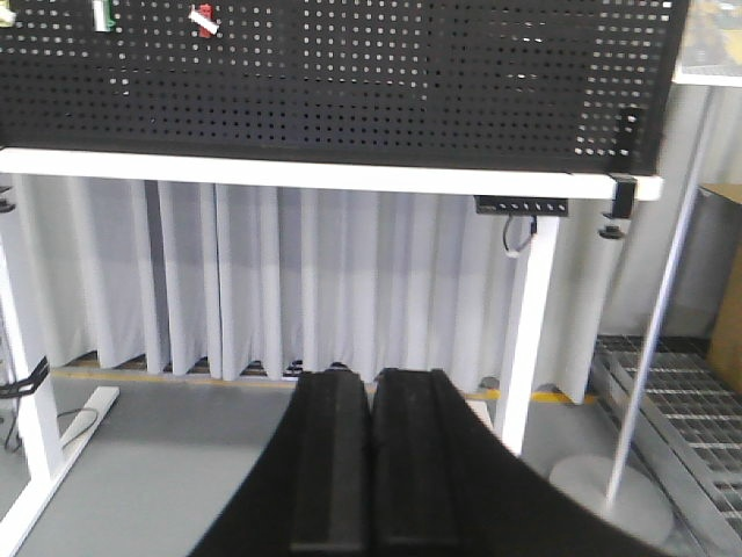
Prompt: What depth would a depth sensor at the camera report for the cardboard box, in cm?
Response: 153.0 cm.

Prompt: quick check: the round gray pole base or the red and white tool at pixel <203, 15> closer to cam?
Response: The red and white tool.

